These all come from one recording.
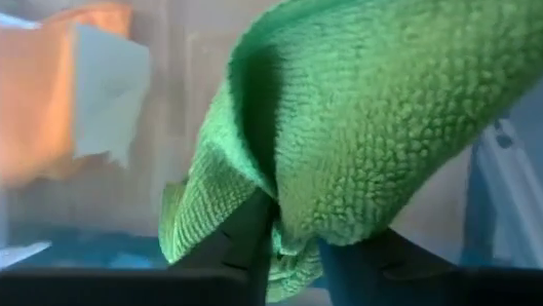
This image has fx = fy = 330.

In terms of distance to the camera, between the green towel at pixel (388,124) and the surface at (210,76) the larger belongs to the surface at (210,76).
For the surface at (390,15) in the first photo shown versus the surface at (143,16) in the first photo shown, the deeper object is the surface at (143,16) in the first photo shown.
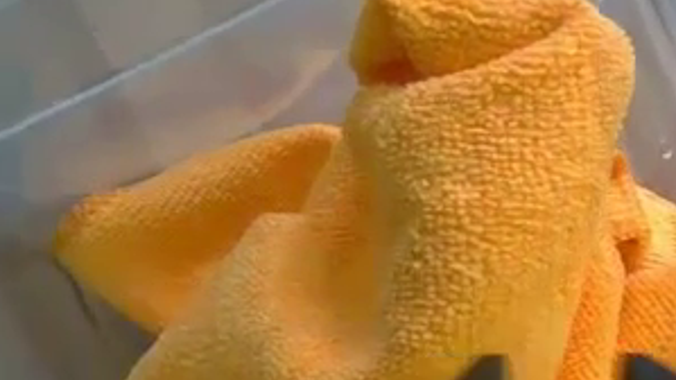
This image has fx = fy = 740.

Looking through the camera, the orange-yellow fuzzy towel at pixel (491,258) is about 12.6 centimetres away.
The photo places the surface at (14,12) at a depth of 26.3 centimetres.
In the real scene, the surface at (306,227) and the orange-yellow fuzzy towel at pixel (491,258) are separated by 4.9 centimetres, point to point.
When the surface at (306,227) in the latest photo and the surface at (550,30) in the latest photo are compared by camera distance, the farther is the surface at (306,227) in the latest photo.
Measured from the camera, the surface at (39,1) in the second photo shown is 26.2 centimetres away.
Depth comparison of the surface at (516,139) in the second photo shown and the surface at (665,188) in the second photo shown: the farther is the surface at (665,188) in the second photo shown.
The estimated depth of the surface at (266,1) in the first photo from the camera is 23.9 centimetres.
